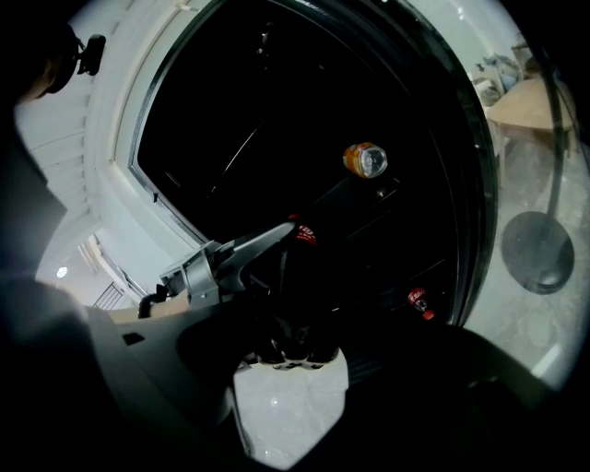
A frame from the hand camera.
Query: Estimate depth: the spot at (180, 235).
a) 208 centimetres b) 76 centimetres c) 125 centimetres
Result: c
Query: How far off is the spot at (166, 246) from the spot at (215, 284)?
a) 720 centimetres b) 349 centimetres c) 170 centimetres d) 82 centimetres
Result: c
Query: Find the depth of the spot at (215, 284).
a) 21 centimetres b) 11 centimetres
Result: b
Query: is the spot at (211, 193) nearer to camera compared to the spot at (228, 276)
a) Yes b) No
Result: b
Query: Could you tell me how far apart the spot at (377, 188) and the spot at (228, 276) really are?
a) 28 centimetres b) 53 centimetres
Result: a
